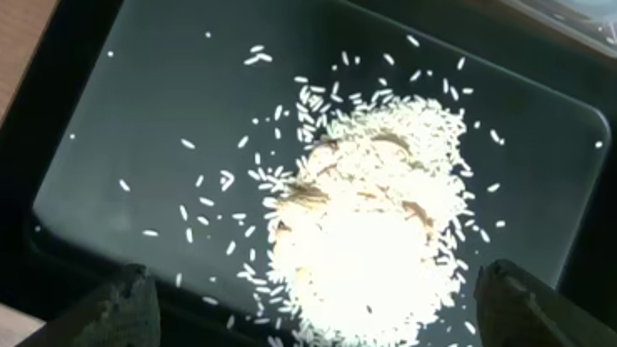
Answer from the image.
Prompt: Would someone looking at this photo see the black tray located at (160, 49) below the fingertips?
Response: No.

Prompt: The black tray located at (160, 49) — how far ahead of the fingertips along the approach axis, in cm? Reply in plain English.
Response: Only counting the approach direction, the black tray located at (160, 49) is forward of the fingertip plane by 17 cm.

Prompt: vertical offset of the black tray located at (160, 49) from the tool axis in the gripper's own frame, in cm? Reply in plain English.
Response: The gripper's vertical error to the black tray located at (160, 49), expressed in its own frame, is 2 cm down.

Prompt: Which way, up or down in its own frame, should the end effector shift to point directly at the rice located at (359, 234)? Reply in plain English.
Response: For pointing at the rice located at (359, 234), the required vertical shift in the end effector's frame is down.

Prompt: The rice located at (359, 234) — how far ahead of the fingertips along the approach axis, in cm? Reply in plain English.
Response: Only counting the approach direction, the rice located at (359, 234) is forward of the fingertip plane by 13 cm.

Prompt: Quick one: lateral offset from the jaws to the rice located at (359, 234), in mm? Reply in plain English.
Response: With respect to the gripper tips, the lateral displacement of the rice located at (359, 234) is 23 mm to the right.

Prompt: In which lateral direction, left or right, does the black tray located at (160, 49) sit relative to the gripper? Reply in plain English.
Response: To line up with the black tray located at (160, 49), the gripper must shift left.

